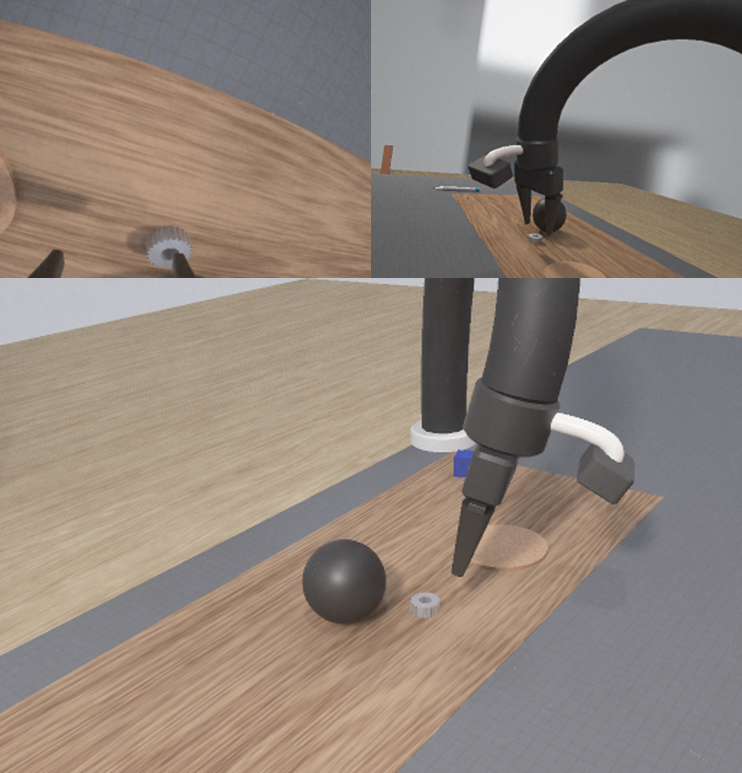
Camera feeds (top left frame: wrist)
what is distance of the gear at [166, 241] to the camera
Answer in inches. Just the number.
6.0
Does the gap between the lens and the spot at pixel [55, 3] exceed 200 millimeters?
No
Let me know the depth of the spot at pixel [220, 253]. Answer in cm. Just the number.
18.2
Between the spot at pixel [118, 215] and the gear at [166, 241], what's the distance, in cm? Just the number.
2.9
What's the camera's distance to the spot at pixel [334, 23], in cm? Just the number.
12.5
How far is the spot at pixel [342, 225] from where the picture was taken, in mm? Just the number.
194
